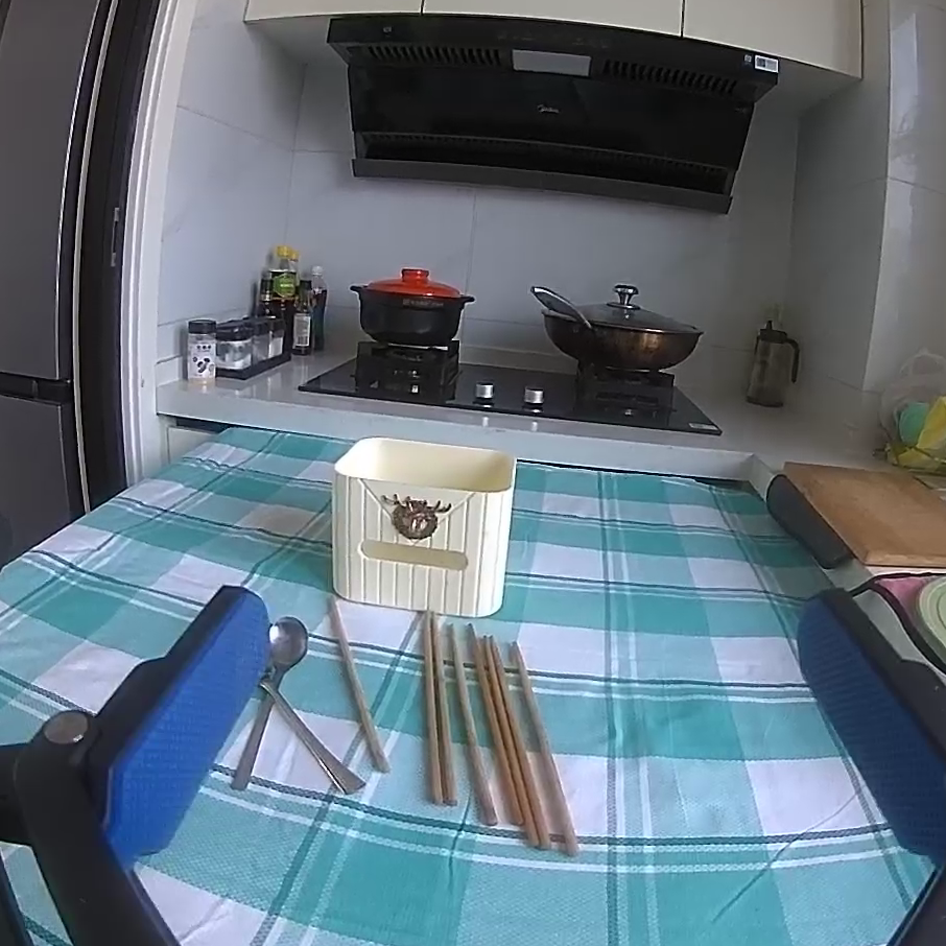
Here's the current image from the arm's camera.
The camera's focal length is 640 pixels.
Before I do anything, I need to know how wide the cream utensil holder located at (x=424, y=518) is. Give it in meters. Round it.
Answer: 0.16 m
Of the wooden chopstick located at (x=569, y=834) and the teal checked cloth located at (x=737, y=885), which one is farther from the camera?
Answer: the wooden chopstick
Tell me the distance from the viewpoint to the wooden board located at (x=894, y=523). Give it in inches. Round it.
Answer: 26 in
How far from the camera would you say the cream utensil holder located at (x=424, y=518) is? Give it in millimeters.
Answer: 539 mm
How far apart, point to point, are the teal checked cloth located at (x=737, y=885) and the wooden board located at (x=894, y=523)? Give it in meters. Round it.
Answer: 0.50 m
